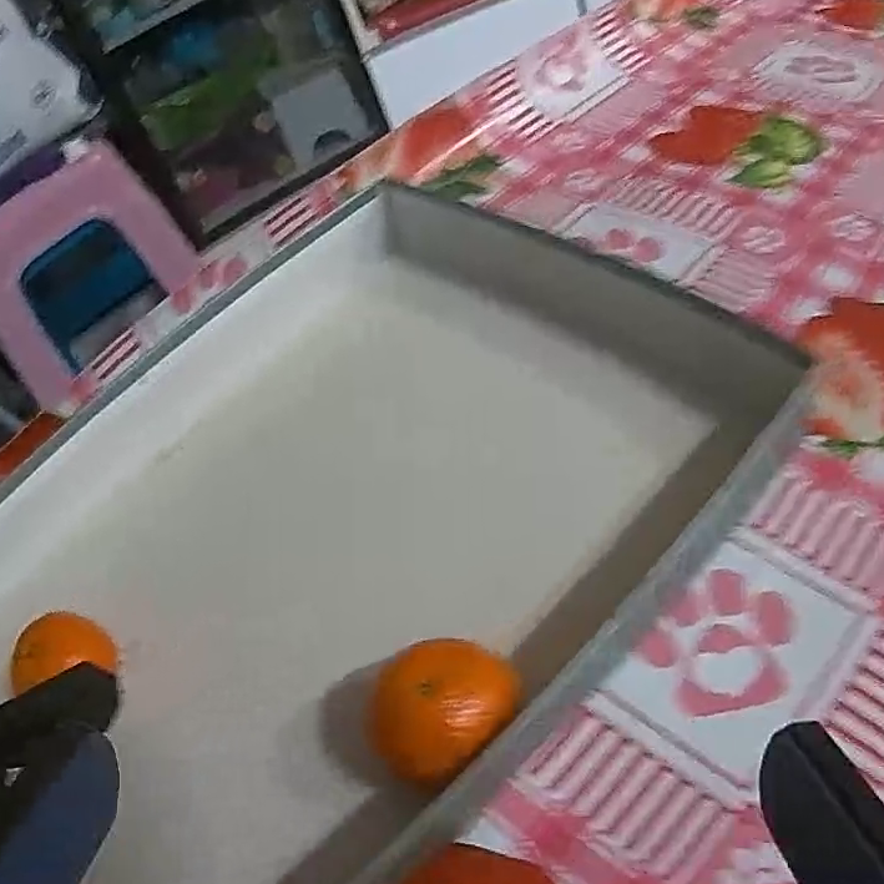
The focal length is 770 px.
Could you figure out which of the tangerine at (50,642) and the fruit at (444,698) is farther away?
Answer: tangerine
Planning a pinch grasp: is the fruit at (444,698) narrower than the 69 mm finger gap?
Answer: yes
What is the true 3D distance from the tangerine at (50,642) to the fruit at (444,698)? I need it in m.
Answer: 0.130
